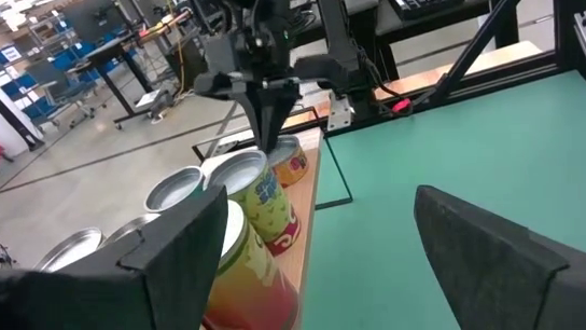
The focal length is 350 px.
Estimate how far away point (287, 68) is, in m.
0.40
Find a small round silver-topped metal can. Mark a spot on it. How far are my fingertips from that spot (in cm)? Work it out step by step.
Where the fingertips would meet: at (323, 200), depth ~ 11.0 cm
Small round silver-topped metal can: at (181, 186), depth ~ 35.5 cm
Forward = object depth - fingertip depth = 35.5 - 11.0 = 24.5 cm
Right of the fingertips ~ -12.1 cm
Down from the fingertips ~ 2.9 cm
Total distance = sqrt(forward**2 + right**2 + down**2) = sqrt(24.5**2 + (-12.1)**2 + 2.9**2) = 27.5 cm
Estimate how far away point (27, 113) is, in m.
5.14
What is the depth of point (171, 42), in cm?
463.7
